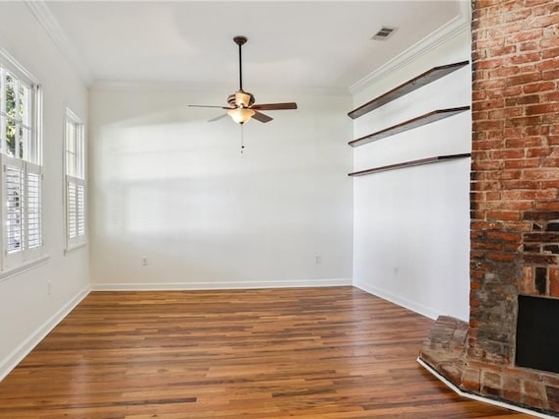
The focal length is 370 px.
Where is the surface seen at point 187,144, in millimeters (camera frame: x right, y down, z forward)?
(-1322, -938, 5262)

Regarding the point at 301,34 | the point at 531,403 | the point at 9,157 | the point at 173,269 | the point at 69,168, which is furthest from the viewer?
the point at 173,269

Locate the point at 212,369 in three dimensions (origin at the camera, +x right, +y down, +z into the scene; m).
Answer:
(-0.49, 1.16, 2.68)

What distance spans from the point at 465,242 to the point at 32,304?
3.89m

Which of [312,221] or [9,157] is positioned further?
[312,221]

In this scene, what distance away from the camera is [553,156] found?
241 centimetres

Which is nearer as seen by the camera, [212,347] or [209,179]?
[212,347]

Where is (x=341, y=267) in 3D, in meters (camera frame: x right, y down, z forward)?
(0.93, 0.87, 5.64)

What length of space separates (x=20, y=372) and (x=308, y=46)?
3.89m

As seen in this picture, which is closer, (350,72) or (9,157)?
(9,157)

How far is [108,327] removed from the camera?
3591mm

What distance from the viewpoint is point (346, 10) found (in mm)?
3275

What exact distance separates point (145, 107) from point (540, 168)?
4.64 metres

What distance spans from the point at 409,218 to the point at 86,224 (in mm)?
4159

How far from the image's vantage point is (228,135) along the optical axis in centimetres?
535

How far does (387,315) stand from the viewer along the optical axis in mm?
4106

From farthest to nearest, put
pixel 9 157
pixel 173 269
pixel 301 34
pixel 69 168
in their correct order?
1. pixel 173 269
2. pixel 69 168
3. pixel 301 34
4. pixel 9 157

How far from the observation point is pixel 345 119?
565 cm

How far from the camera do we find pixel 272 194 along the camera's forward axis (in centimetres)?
547

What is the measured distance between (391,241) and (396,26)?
247 cm

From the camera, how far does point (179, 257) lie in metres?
5.25

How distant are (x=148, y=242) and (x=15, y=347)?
2554mm

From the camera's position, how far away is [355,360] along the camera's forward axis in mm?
2882
